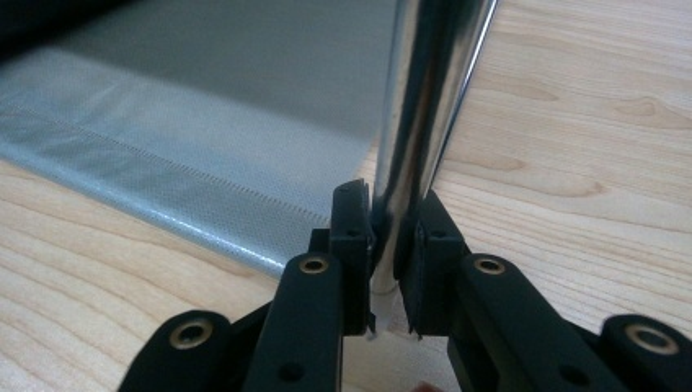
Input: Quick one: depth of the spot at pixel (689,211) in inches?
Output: That's 5.9 inches.
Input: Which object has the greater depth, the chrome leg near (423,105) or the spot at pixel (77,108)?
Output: That's the spot at pixel (77,108).
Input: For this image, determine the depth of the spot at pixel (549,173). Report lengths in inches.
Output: That's 6.3 inches.
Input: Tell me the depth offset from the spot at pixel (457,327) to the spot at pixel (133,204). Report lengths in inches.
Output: It's 2.7 inches deeper.
